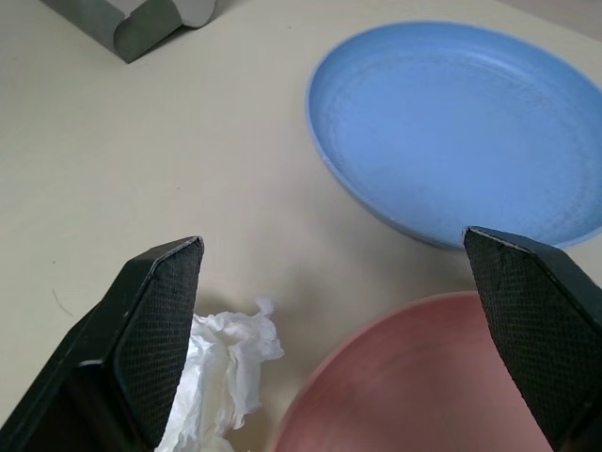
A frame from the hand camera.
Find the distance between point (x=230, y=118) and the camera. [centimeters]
24.8
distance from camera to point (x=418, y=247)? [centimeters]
19.8
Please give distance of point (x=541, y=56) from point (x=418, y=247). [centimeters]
17.8
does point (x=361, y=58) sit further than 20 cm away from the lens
Yes
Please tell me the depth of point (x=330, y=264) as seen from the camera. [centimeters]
19.0
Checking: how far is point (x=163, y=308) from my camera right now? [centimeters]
7.3
